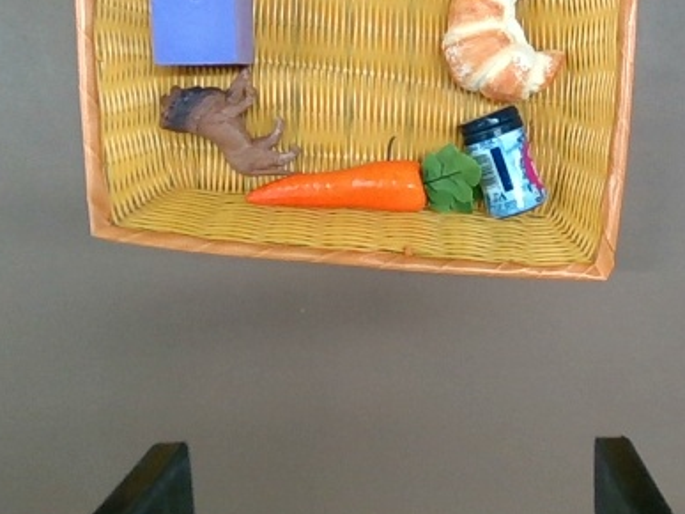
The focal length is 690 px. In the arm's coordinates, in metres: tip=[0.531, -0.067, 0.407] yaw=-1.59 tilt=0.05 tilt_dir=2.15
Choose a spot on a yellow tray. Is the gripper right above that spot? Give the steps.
Yellow tray: pixel (625, 73)
Spot straight below the gripper: (443, 205)
Offset right in the picture ≈ 0.132 m
Offset up in the picture ≈ 0.101 m
Picture right, in the arm's axes = (cos(yaw), sin(yaw)) = (cos(-1.59), sin(-1.59)) = (-0.019, -1.000)
Picture up, in the arm's axes = (-sin(yaw), cos(yaw)) = (1.000, -0.019)
Move = offset right × picture right + offset up × picture up = 0.132 × (-0.019, -1.000) + 0.101 × (1.000, -0.019) = (0.098, -0.134) m
Target = tip + move = (0.531, -0.067) + (0.098, -0.134) = (0.629, -0.201) m
Length of the move = √(0.098² + (-0.134)²) = 0.166 m
Lined up (within 0.02 m)? 0.166 ≥ 0.02, so no
